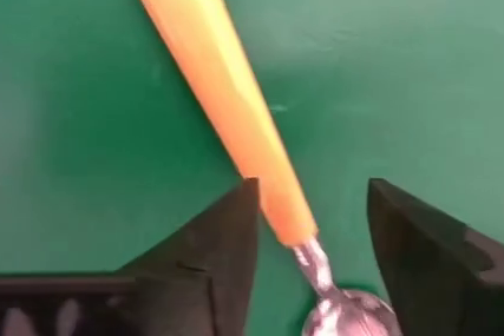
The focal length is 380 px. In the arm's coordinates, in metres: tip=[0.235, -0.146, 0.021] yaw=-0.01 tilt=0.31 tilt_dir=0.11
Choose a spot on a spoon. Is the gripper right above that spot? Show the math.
Spoon: at (217, 65)
Where the gripper would land: (285, 159)
Error right in the image ~ -0.022 m
Error up in the image ~ 0.034 m
Image right, in the arm's axes = (cos(yaw), sin(yaw)) = (cos(-0.01), sin(-0.01)) = (1.000, -0.010)
Image up, in the arm's axes = (-sin(yaw), cos(yaw)) = (0.010, 1.000)
Move = error right * image right + error up * image up = -0.022 * (1.000, -0.010) + 0.034 * (0.010, 1.000) = (-0.022, 0.034) m
Goal = tip + move = (0.235, -0.146) + (-0.022, 0.034) = (0.213, -0.112) m
Distance to move = sqrt((-0.022)**2 + 0.034**2) = 0.040 m
Lined up (within 0.02 m)? 0.040 >= 0.02, so no
